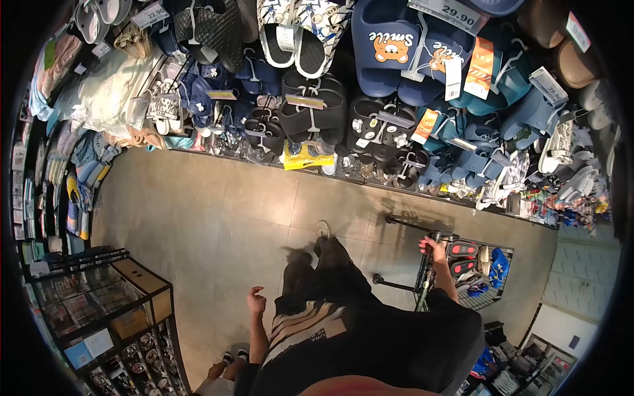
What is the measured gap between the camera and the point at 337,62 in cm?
57.7

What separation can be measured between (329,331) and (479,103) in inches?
25.18

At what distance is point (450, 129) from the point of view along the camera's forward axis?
24.19 inches

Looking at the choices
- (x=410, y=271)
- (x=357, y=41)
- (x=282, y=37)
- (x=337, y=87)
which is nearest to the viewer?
(x=357, y=41)

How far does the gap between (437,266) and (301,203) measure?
44.57 inches

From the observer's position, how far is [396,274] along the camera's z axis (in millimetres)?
1507

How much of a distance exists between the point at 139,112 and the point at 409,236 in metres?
1.95

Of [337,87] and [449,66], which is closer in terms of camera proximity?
[449,66]

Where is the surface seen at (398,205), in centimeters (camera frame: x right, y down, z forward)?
(64.4, 11.0, 156.4)

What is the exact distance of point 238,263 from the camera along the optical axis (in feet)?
4.99

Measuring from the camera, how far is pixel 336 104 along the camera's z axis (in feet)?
1.87

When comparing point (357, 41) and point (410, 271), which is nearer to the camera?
point (357, 41)

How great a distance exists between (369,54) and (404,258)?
1.61 metres

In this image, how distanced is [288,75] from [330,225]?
121.0 centimetres

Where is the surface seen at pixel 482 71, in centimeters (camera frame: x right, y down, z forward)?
(34.3, -25.2, 25.9)

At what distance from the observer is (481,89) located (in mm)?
287

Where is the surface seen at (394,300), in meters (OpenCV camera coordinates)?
(0.679, 0.967, 1.540)

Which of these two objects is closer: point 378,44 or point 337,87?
point 378,44

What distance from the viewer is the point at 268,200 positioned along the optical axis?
62.42 inches

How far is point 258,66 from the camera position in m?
0.64

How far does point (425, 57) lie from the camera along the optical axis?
0.797 ft

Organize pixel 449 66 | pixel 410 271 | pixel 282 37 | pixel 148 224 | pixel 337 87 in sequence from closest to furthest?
pixel 449 66
pixel 282 37
pixel 337 87
pixel 410 271
pixel 148 224

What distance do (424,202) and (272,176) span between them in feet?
4.15
